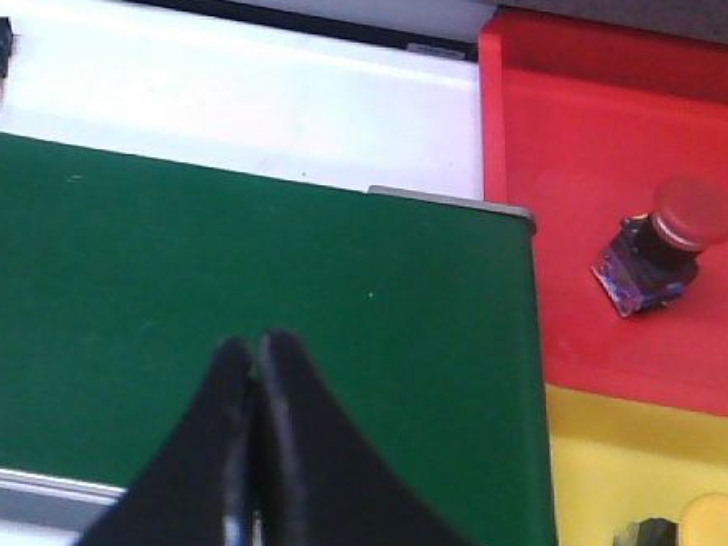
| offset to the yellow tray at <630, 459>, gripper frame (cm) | right: 17.1, down: 18.5, forward: 21.2 |
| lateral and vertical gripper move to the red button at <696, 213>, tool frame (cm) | right: 19.8, down: 7.6 |
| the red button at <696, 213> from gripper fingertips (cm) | 32.6 |
